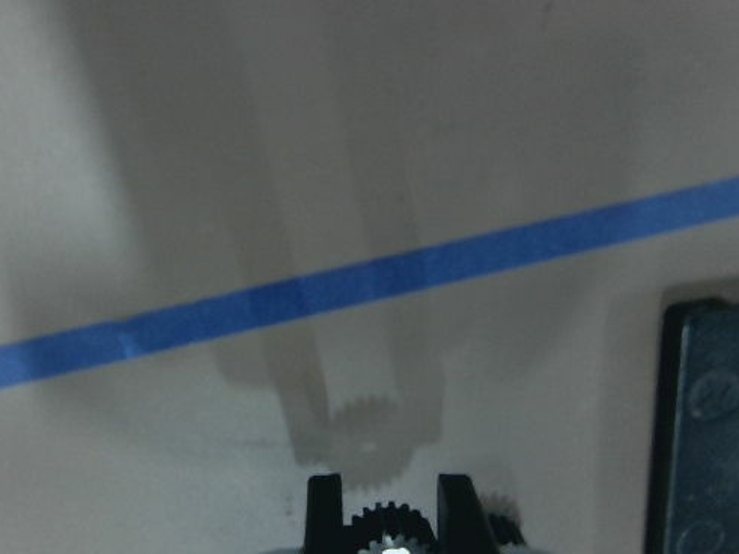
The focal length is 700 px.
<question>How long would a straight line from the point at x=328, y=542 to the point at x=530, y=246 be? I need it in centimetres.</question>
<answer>7.7 cm</answer>
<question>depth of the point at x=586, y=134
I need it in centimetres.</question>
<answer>15.2 cm</answer>
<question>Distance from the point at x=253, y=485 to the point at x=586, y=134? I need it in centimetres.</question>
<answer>11.1 cm</answer>
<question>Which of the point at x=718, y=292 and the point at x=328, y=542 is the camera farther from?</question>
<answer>The point at x=718, y=292</answer>
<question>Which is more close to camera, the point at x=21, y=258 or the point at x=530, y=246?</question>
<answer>The point at x=21, y=258</answer>
